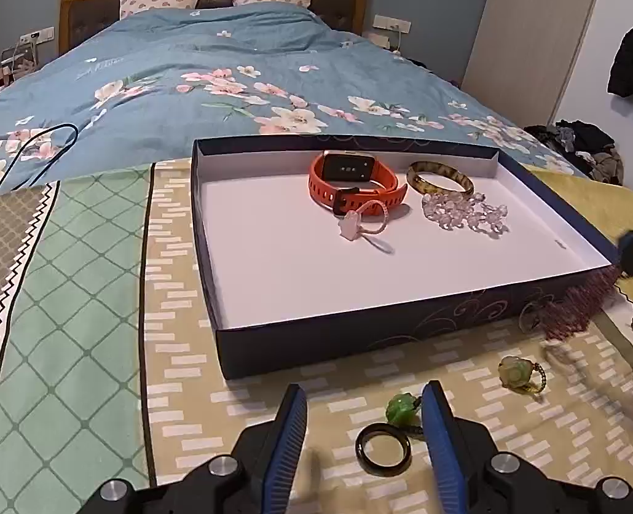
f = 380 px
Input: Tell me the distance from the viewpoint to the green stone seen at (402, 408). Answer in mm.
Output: approximately 139mm
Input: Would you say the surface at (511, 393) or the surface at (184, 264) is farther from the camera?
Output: the surface at (184, 264)
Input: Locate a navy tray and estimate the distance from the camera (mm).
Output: (335, 340), 159mm
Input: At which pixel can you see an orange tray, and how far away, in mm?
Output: I can't find the orange tray in this picture.
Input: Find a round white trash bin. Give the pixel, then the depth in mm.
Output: I don't see a round white trash bin.
